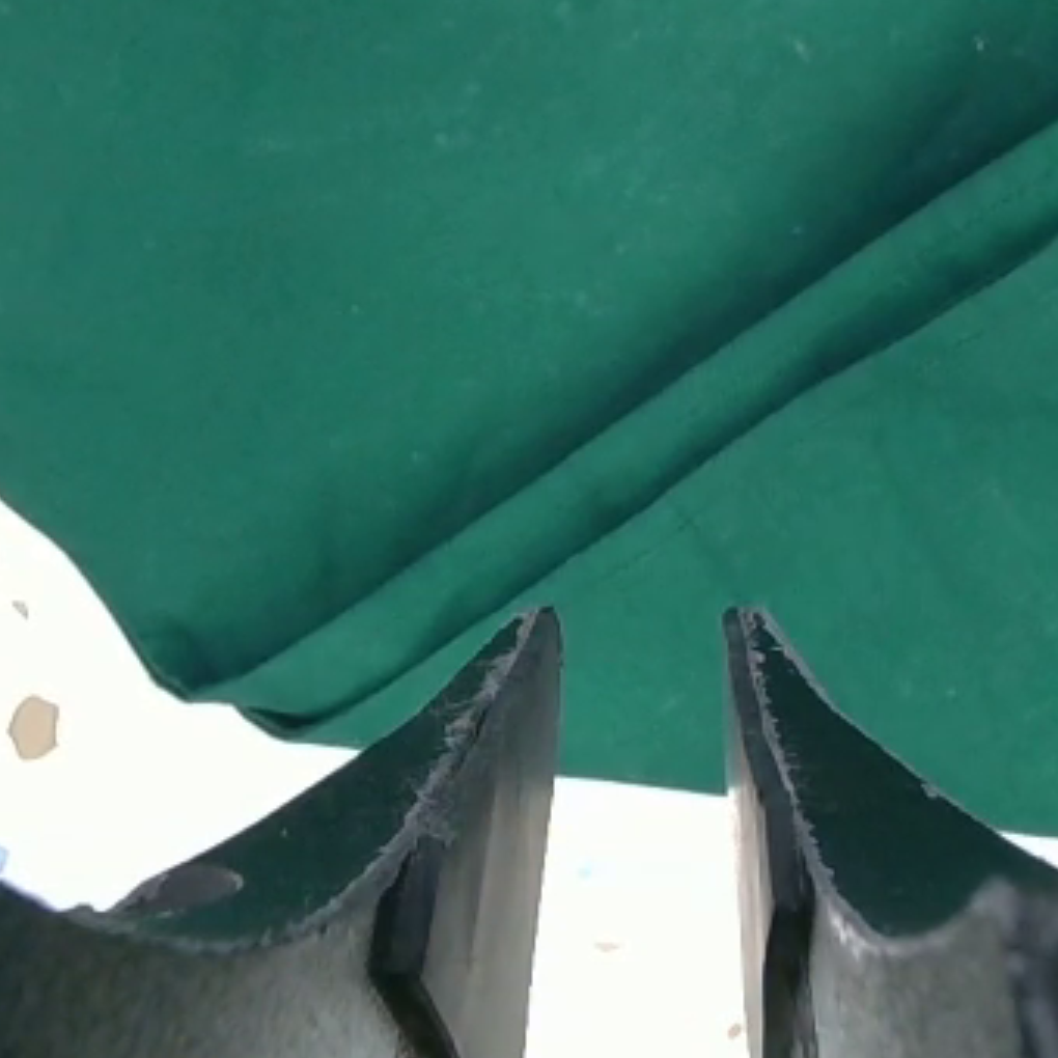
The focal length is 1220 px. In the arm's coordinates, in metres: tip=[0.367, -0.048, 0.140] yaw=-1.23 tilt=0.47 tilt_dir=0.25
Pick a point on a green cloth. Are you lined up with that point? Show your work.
Green cloth: at (1012, 178)
Spot straight below the gripper: (640, 327)
Offset right in the image ~ 0.079 m
Offset up in the image ~ 0.032 m
Image right, in the arm's axes = (cos(yaw), sin(yaw)) = (cos(-1.23), sin(-1.23)) = (0.334, -0.942)
Image up, in the arm's axes = (-sin(yaw), cos(yaw)) = (0.942, 0.334)
Move = offset right * image right + offset up * image up = 0.079 * (0.334, -0.942) + 0.032 * (0.942, 0.334) = (0.057, -0.064) m
Target = tip + move = (0.367, -0.048) + (0.057, -0.064) = (0.424, -0.112) m
Length of the move = sqrt(0.057**2 + (-0.064)**2) = 0.086 m
Lined up (within 0.02 m)? 0.086 >= 0.02, so no
